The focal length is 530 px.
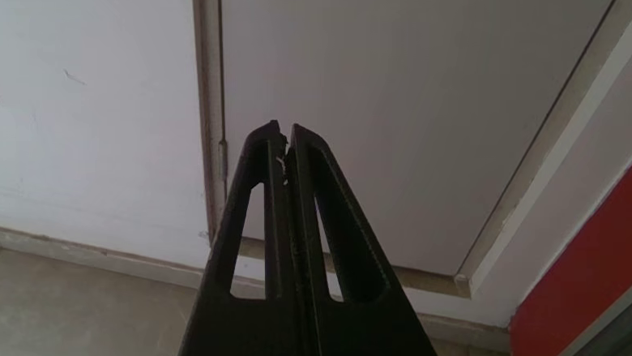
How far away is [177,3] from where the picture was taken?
70.7cm

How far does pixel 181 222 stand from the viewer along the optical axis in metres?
1.083

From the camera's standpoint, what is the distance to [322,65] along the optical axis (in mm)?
791

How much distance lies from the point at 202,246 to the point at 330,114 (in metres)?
0.457

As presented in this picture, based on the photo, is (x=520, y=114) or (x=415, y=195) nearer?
(x=520, y=114)

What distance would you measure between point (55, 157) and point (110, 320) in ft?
1.358

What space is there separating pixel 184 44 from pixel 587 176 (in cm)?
62.6

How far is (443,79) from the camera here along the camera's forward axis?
2.587 feet

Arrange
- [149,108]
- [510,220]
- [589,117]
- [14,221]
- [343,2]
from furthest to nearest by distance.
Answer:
[14,221] > [510,220] > [149,108] > [589,117] > [343,2]

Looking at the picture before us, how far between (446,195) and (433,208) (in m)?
0.041

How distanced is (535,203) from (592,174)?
9.7 cm

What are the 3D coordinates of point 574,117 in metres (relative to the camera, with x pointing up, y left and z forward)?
(0.086, -0.357, 0.799)

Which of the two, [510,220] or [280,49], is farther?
[510,220]

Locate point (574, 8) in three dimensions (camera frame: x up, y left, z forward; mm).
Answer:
(208, -311, 690)

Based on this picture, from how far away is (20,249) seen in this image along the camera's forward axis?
123.0 centimetres

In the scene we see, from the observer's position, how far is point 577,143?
0.807 meters

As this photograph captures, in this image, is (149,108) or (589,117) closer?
(589,117)

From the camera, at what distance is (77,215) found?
3.665 feet

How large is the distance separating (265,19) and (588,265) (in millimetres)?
612

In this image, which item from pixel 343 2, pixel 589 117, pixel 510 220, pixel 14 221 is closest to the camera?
pixel 343 2

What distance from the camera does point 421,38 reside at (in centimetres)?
74.2

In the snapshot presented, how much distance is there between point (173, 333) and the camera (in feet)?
3.815

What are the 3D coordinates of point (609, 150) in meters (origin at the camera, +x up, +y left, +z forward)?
(0.040, -0.406, 0.805)
